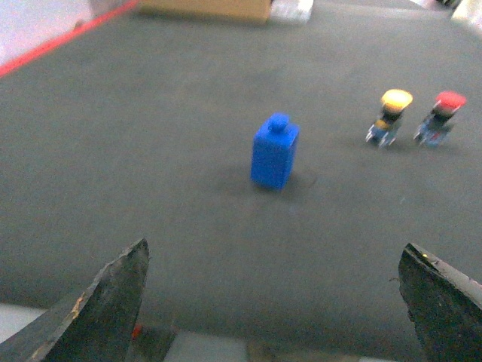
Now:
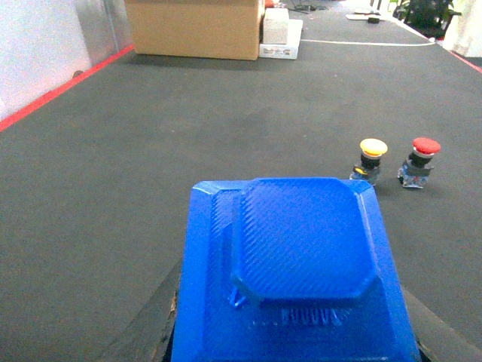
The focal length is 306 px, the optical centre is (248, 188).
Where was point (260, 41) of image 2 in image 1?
[272, 1]
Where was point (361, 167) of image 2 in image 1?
[383, 118]
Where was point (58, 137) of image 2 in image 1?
[63, 84]
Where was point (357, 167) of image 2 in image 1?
[379, 119]
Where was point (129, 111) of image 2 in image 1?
[136, 63]
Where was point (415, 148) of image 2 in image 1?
[440, 102]
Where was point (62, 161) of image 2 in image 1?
[69, 106]
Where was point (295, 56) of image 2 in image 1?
[307, 19]
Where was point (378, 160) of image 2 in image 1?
[400, 113]
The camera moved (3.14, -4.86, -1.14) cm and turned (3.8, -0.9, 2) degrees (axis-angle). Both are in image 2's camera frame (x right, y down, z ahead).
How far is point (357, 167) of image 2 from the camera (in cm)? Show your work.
In image 1: (379, 119)
Lens distortion: small
Corrected for the turn = (379, 119) rotated by (-3.8, 0.9, -2) degrees = (381, 135)
Disparity in y = 135 - 167 = -32 px
Pixels from centre = 135 - 188 = -53 px
Depth = (focal length * move down - pixels from centre * move ahead) / disparity = (306 * (-4.86) - (-53) * (-1.14)) / (-32) = (-1487.16 - 60.42) / (-32) = -1547.58 / (-32) = 48.4 cm
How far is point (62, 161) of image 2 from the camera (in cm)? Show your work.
In image 1: (69, 106)
Lens distortion: small
Corrected for the turn = (69, 106) rotated by (-3.8, 0.9, -2) degrees = (76, 134)
Disparity in y = 134 - 161 = -27 px
Pixels from centre = 134 - 188 = -54 px
Depth = (focal length * move down - pixels from centre * move ahead) / disparity = (306 * (-4.86) - (-54) * (-1.14)) / (-27) = (-1487.16 - 61.56) / (-27) = -1548.72 / (-27) = 57.4 cm
